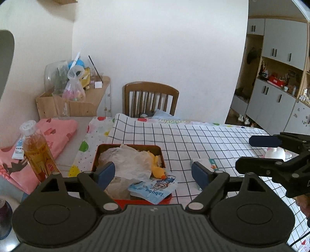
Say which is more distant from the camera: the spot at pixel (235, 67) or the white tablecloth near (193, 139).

The spot at pixel (235, 67)

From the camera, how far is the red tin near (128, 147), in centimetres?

40.1 centimetres

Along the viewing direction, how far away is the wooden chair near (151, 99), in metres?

1.275 metres

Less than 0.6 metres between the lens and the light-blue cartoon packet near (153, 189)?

Yes

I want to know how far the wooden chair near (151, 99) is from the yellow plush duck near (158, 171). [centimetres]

100.8 centimetres

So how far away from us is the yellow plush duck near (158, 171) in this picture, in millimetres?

338 millimetres

